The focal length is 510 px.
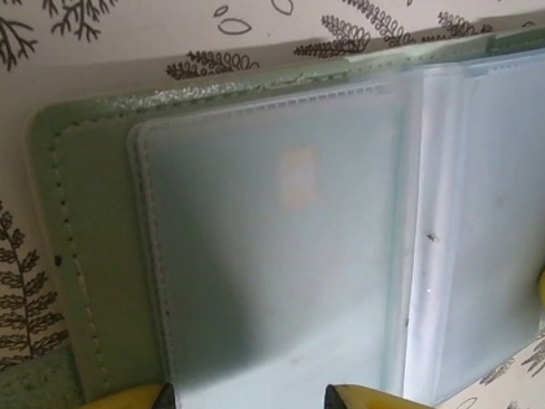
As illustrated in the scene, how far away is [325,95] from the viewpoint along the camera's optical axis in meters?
0.097

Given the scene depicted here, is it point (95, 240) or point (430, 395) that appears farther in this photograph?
point (430, 395)

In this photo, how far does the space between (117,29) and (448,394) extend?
0.476ft

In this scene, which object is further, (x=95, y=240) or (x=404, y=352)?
(x=404, y=352)

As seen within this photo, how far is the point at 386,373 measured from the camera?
0.441 ft

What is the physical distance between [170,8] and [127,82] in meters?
0.013

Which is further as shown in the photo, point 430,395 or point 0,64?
point 430,395

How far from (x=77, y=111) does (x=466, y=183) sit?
9.6cm

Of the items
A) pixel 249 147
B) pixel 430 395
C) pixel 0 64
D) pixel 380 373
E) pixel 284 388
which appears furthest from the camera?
pixel 430 395

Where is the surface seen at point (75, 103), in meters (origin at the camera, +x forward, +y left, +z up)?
(0.073, 0.029, 0.015)

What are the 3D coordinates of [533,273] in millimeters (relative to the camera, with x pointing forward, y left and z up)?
(165, -83, -22)

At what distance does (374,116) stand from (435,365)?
8.2 cm

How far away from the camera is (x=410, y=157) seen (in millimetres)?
117

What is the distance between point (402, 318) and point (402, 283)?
0.011 metres

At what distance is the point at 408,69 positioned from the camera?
0.359 ft

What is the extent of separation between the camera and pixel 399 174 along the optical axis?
0.379 feet

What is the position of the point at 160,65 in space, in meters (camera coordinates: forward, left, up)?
(0.080, 0.018, 0.022)

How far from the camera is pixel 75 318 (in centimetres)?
8.2

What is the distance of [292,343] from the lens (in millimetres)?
109

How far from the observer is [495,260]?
0.148 meters

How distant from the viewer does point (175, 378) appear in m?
0.095

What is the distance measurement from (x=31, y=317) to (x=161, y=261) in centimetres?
2.3

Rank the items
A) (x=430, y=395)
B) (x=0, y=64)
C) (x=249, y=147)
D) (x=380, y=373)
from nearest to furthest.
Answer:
(x=0, y=64) < (x=249, y=147) < (x=380, y=373) < (x=430, y=395)
